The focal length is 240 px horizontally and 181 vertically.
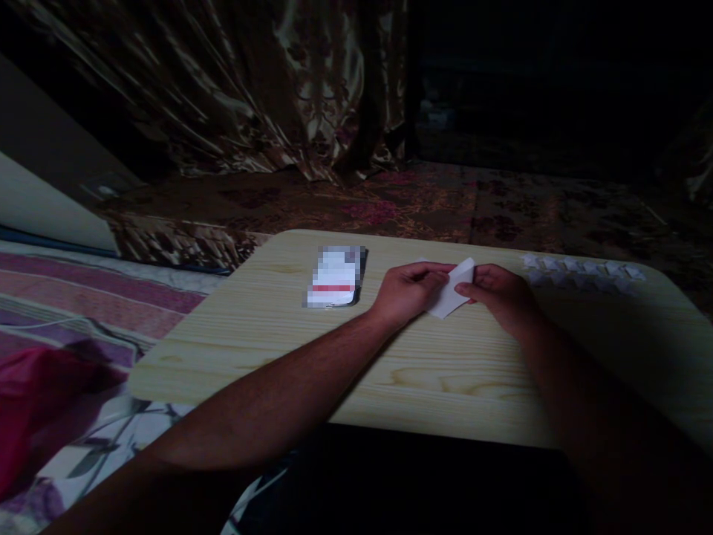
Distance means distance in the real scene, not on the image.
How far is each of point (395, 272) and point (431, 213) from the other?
0.69 m

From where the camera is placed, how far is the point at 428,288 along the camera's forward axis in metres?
0.27

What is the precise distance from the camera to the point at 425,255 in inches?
17.28

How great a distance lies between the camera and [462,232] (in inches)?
29.91

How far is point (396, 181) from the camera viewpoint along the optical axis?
3.624 ft

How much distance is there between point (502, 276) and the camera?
0.27m

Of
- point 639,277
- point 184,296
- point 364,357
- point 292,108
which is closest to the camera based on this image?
point 364,357

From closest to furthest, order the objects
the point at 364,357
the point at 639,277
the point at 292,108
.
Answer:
the point at 364,357 → the point at 639,277 → the point at 292,108

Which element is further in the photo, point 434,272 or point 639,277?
point 639,277

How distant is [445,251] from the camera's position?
439 millimetres

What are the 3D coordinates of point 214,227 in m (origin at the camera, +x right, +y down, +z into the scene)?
(-0.443, -0.173, 0.923)

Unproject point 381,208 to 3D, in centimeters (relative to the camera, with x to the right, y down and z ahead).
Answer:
(9.7, -30.7, 92.8)

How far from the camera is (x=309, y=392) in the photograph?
0.24 metres

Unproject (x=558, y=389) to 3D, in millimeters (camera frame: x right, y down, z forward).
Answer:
(222, 184, 213)

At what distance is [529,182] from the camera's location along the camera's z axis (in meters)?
1.02

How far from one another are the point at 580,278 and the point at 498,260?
0.15m

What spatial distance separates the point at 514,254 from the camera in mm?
402

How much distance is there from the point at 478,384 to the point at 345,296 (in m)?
0.24

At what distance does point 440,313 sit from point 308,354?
7.12 inches

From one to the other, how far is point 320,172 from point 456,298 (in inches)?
40.84

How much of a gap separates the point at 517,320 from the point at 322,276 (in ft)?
1.06

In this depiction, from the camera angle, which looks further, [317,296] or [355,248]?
[355,248]

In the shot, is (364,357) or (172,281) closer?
(364,357)
